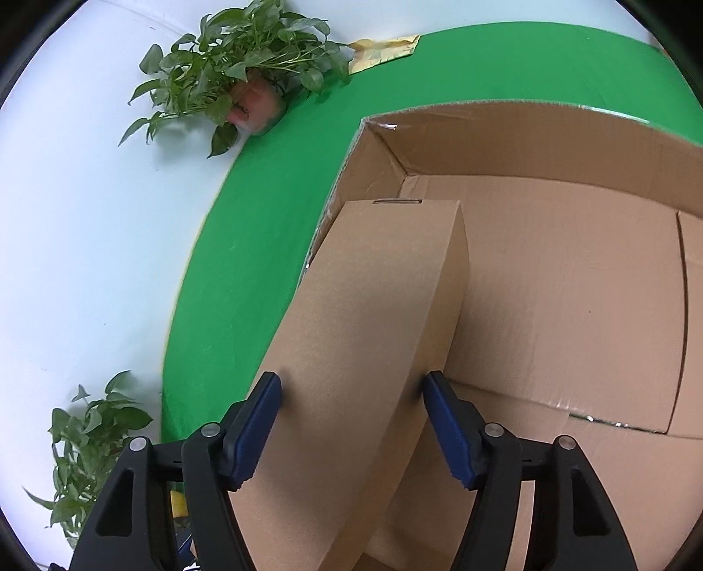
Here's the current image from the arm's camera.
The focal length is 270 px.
From where the picture was taken, the surface at 547,198 is about 0.164 metres away.
The camera is separated from the surface at 554,377 by 0.133 metres.
The surface at 423,479 lies at roughly 0.158 metres from the camera.
Taking depth into account, the surface at 423,479 and the surface at 547,198 are 0.232 metres apart.
Measured from the camera, the surface at 526,358 is 0.148 metres away.
Looking at the surface at 521,226 and the surface at 344,334, the camera sits closer to the surface at 344,334.
Looking through the camera, the surface at 273,394 is about 0.109 metres away.
